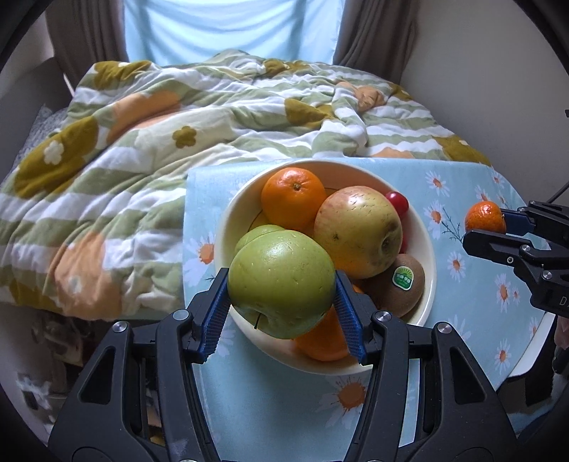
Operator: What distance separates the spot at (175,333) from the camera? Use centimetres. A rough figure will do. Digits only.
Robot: 6
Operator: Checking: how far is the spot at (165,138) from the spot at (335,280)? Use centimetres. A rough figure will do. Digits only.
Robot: 56
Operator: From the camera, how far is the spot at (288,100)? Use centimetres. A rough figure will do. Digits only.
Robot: 59
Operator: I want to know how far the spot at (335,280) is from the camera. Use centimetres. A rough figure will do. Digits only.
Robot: 10
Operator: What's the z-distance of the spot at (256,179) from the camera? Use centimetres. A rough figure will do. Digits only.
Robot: 20
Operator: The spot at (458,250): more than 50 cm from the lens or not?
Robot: Nope.
